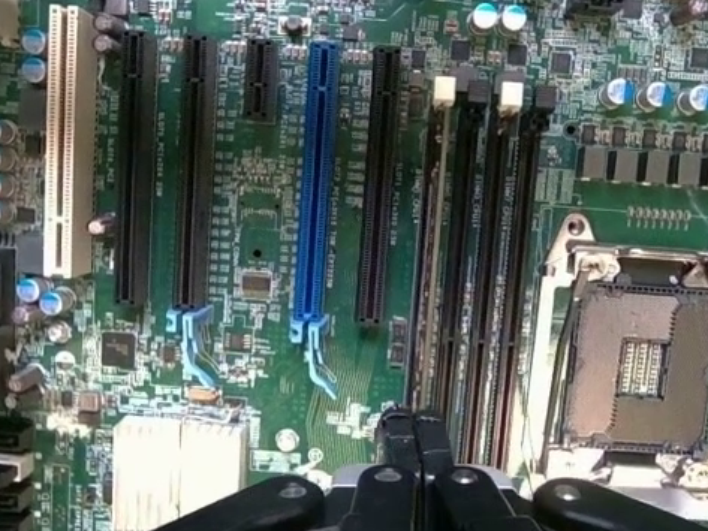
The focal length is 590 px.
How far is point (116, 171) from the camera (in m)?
0.198
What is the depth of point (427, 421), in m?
0.144
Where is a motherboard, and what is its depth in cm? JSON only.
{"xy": [327, 172], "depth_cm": 19.2}
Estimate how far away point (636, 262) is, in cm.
19.8
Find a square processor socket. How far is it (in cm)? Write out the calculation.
Location: (639, 374)
Endpoints: (631, 450), (652, 288)
Apparent span = sqrt((652 - 631)^2 + (450 - 288)^2) = 163 px
Real span ≈ 5.7 cm
Depth = focal length * real span / apparent span = 590 * 5.7 / 163 = 20.6 cm
